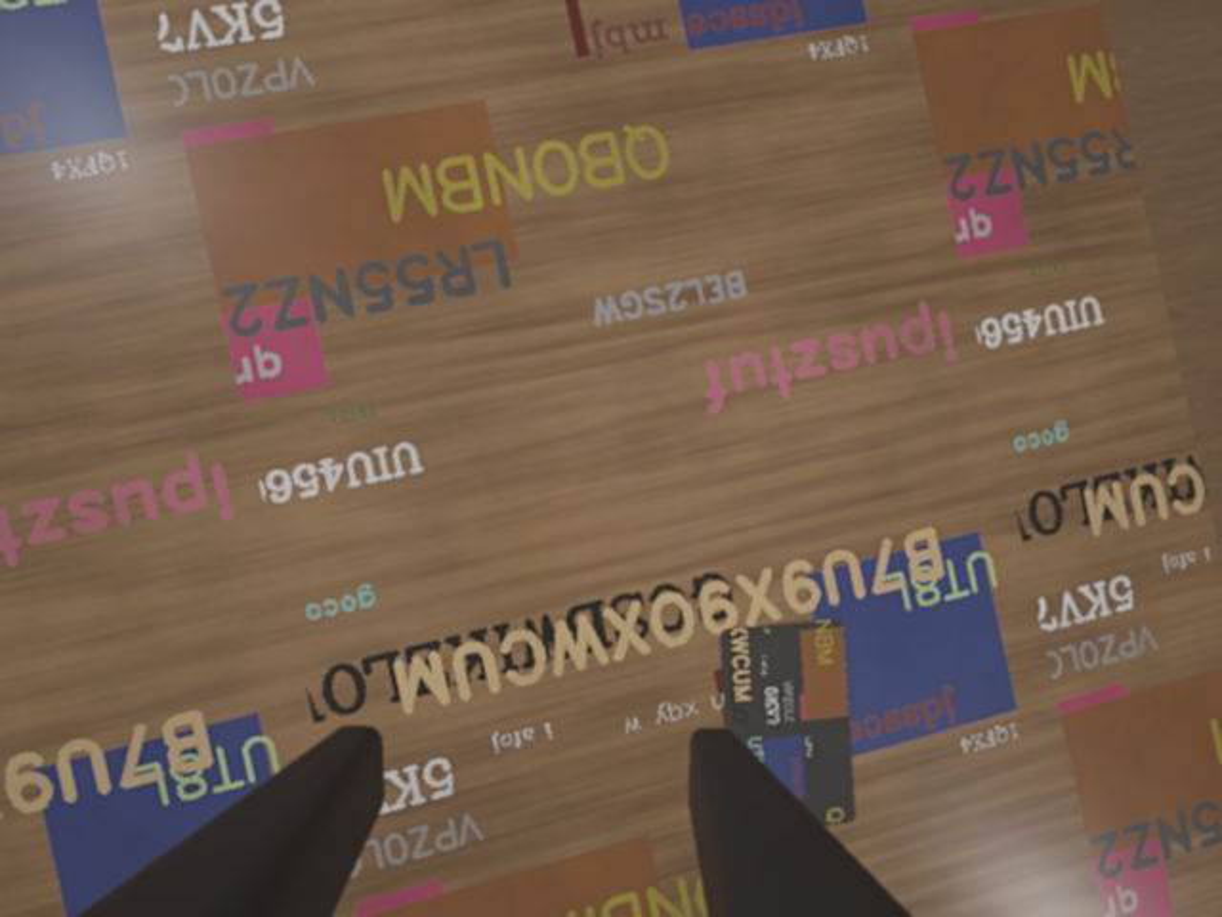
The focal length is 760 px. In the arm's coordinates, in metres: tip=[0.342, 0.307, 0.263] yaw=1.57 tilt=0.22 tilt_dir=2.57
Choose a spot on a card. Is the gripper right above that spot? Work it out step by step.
Card: pixel (793, 709)
Spot straight below the gripper: (521, 582)
Offset right in the picture ≈ 0.114 m
Offset up in the picture ≈ -0.055 m
Picture right, in the arm's axes = (cos(yaw), sin(yaw)) = (cos(1.57), sin(1.57)) = (0.001, 1.000)
Picture up, in the arm's axes = (-sin(yaw), cos(yaw)) = (-1.000, 0.001)
Move = offset right * picture right + offset up * picture up = 0.114 * (0.001, 1.000) + (-0.055) * (-1.000, 0.001) = (0.055, 0.114) m
Target = tip + move = (0.342, 0.307) + (0.055, 0.114) = (0.397, 0.421) m
Length of the move = sqrt(0.055^2 + 0.114^2) = 0.127 m
Lined up (within 0.02 m)? 0.127 >= 0.02, so no
